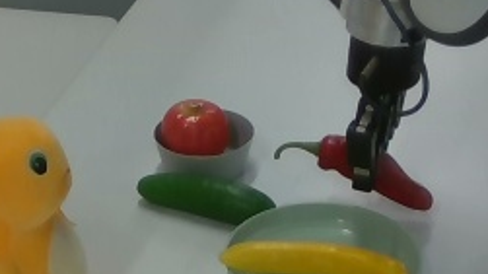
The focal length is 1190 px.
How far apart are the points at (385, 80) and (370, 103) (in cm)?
3.2
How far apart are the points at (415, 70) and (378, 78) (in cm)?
3.8
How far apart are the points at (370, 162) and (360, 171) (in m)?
0.04
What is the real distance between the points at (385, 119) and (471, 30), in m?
0.22
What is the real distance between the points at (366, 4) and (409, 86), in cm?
10.4
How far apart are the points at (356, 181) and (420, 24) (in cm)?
26.8
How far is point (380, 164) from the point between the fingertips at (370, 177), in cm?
2.1
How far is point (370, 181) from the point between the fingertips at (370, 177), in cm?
2.9
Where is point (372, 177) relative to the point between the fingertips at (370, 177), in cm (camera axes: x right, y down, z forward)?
-0.5, 0.3, -3.1
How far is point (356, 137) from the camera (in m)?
1.21
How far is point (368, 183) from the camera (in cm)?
127.4
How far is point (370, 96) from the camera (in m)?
1.21
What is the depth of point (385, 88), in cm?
119.5
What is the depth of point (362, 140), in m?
1.21
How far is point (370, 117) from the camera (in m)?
1.21
